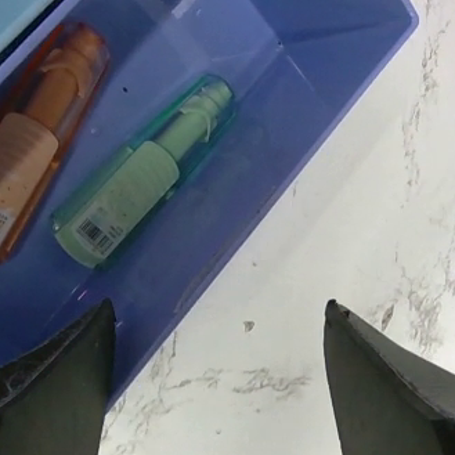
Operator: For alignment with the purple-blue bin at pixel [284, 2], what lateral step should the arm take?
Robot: right: 1.0 inches
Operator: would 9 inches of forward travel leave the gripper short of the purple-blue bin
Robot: no
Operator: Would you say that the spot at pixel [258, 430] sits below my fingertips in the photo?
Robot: yes
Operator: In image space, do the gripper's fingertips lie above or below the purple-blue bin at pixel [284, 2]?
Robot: below
